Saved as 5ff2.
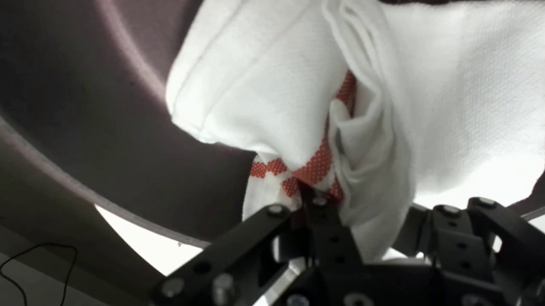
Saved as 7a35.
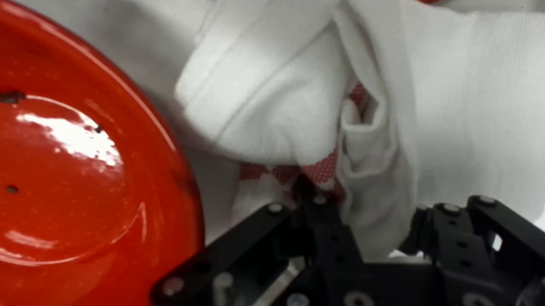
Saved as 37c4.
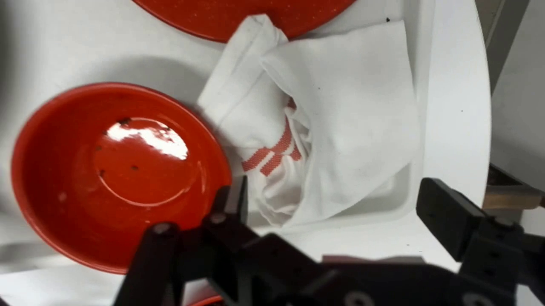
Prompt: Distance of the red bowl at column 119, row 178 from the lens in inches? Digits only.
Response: 11.8

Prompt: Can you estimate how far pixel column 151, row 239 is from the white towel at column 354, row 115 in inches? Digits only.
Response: 8.6

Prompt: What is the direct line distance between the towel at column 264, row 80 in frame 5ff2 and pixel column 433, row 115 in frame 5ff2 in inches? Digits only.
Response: 2.9

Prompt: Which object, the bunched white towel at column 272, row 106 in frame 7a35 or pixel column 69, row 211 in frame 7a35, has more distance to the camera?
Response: pixel column 69, row 211 in frame 7a35

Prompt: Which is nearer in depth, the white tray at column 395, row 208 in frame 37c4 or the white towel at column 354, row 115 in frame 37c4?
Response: white towel

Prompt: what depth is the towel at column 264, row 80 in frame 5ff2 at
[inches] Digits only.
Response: 5.1

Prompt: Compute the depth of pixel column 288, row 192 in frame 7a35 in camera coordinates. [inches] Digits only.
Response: 5.6

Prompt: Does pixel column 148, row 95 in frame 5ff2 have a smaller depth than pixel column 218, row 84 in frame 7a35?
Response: no

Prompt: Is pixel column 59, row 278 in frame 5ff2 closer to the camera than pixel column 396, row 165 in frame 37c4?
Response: no

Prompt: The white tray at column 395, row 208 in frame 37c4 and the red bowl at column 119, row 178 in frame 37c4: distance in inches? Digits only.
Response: 10.9

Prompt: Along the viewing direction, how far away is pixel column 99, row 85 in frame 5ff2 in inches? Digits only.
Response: 6.1

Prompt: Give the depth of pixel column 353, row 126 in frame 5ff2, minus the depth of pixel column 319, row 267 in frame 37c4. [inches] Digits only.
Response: 1.7

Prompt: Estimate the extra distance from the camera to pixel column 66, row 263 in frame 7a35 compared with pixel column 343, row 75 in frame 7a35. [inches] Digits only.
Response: 1.7

